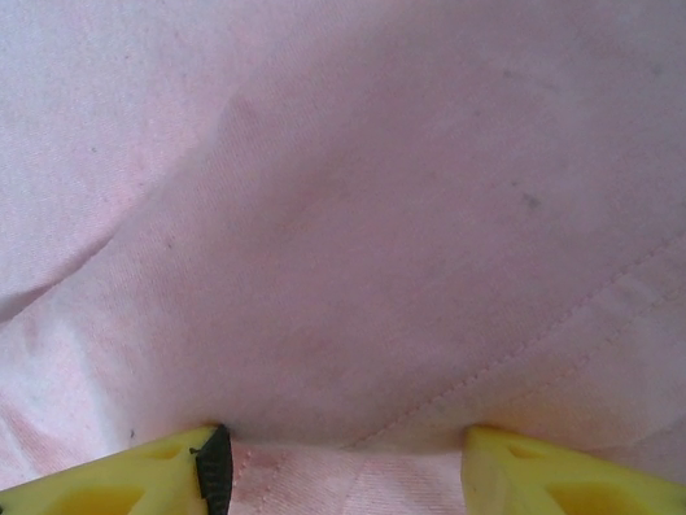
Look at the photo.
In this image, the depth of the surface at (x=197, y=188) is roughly 119 millimeters.
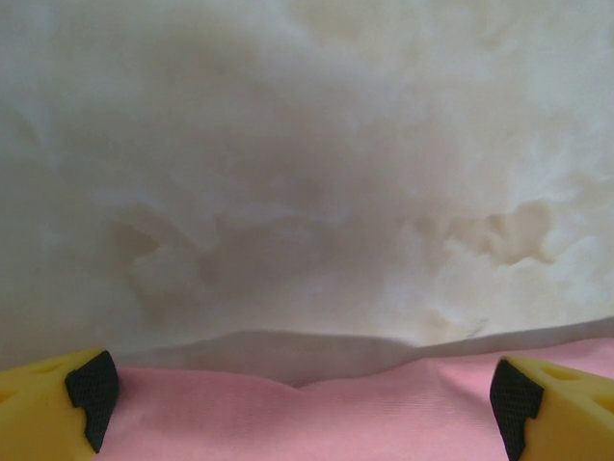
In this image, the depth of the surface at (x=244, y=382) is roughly 107 millimeters.
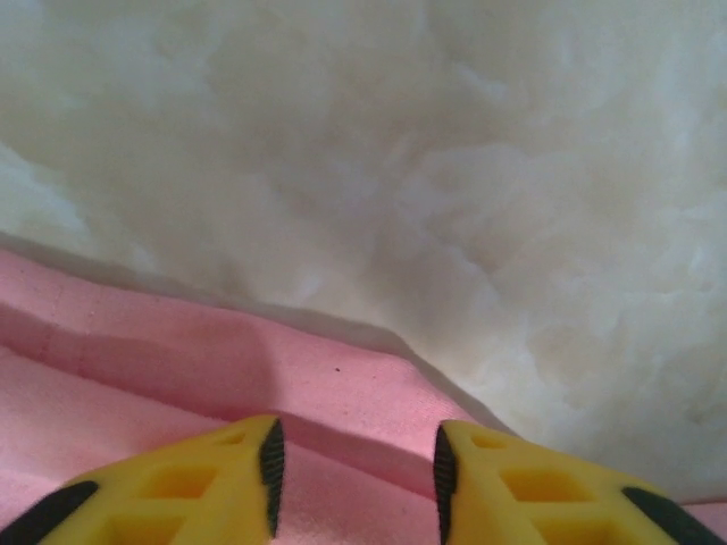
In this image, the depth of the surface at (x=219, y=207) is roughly 87 millimeters.
